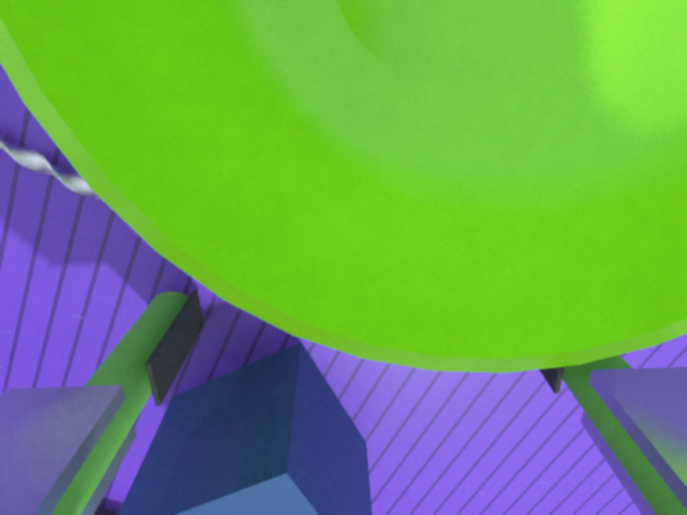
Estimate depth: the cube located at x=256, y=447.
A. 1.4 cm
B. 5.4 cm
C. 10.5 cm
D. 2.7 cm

C

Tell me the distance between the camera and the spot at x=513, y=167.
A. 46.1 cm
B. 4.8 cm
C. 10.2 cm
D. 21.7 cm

C

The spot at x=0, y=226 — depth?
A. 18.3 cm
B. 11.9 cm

B

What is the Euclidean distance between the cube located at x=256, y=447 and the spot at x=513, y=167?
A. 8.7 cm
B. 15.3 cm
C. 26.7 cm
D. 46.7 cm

A

